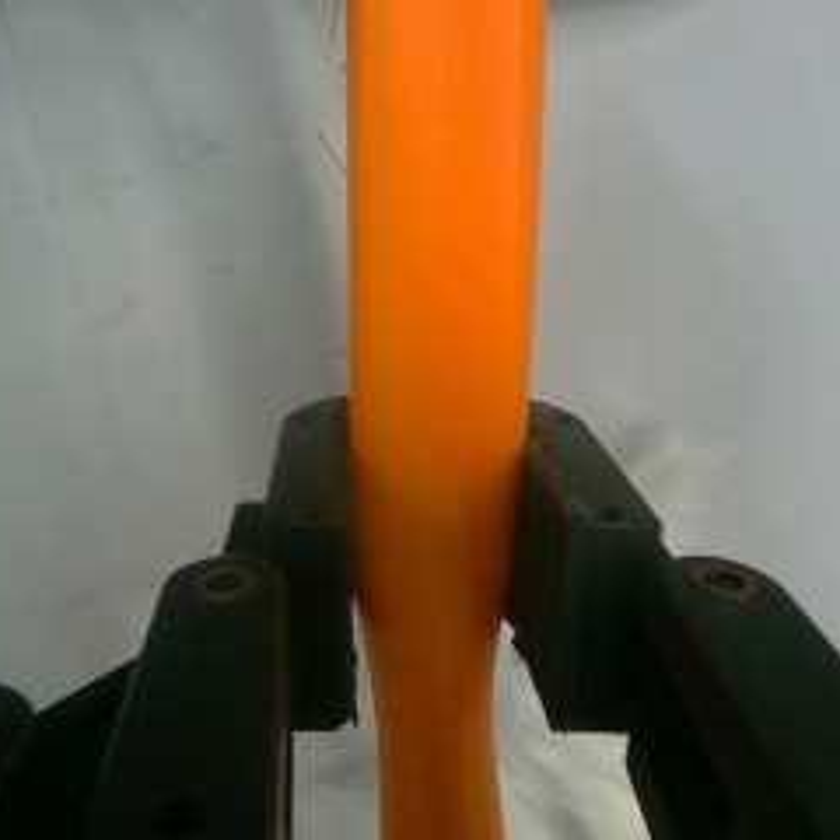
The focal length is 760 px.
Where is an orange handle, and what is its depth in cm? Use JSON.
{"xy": [446, 54], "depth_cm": 7.8}
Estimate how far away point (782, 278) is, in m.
0.216
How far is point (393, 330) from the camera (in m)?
0.086
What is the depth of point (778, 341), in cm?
21.2
